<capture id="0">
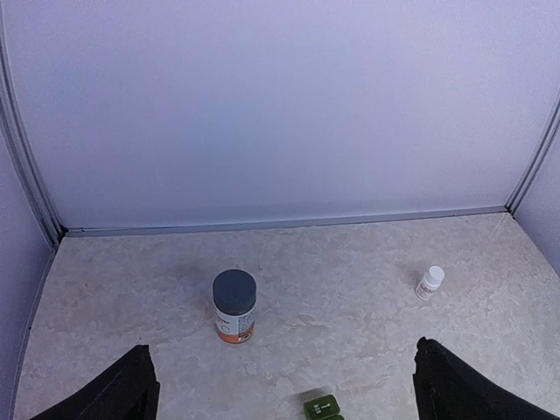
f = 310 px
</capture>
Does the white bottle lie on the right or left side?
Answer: Right
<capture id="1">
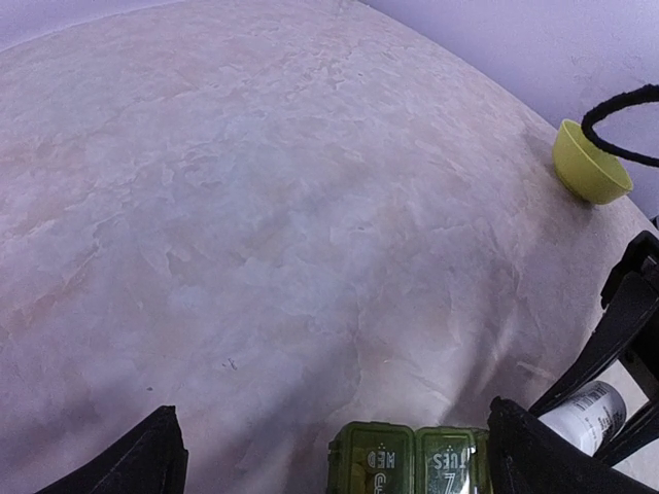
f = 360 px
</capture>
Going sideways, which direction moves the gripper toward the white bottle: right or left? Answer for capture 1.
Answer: Right
